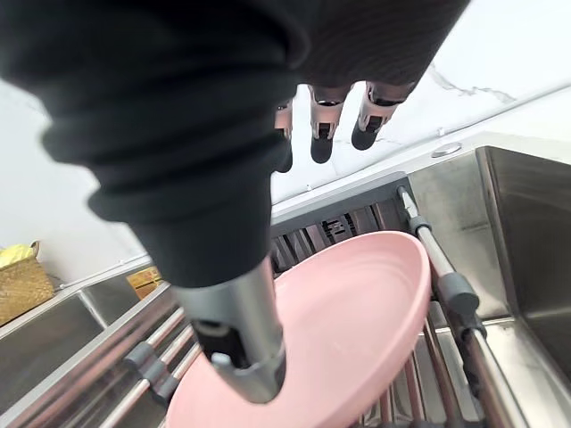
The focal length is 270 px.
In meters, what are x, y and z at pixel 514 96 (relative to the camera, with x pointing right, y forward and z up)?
(0.319, 0.360, 0.174)

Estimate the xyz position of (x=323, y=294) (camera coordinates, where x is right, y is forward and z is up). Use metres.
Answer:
(0.039, 0.234, -0.060)

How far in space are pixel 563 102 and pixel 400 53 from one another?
449mm

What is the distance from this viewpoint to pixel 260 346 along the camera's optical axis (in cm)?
6.4

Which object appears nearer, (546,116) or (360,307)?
(360,307)

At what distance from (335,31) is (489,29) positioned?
434 mm

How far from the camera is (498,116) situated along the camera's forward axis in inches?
14.52

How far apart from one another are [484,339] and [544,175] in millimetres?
155

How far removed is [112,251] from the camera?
654 millimetres

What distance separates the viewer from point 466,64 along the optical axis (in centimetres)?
36.4

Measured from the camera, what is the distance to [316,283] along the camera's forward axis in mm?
246

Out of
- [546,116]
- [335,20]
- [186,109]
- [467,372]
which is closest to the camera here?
[186,109]

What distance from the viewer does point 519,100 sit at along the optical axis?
0.359 metres

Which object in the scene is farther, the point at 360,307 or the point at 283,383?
the point at 360,307

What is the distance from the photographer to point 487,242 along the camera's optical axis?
0.930 ft

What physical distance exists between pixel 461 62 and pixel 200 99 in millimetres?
460

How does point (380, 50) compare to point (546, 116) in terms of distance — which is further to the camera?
point (546, 116)

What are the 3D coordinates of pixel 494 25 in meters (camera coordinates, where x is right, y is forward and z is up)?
(0.282, 0.343, 0.261)

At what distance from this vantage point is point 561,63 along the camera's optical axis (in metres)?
0.337

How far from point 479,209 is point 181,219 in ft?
1.049

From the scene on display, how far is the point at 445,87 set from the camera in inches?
14.86

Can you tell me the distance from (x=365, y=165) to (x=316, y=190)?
3.52 inches

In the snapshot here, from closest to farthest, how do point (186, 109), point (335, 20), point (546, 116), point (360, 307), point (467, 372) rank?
point (186, 109) < point (335, 20) < point (467, 372) < point (360, 307) < point (546, 116)
